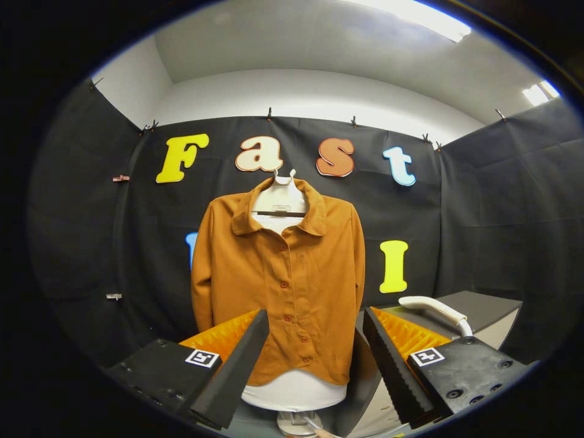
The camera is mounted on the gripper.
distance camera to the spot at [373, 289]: 86.5 cm
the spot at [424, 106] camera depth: 170.2 cm
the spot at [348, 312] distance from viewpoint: 39.5 cm
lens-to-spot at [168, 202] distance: 85.1 cm
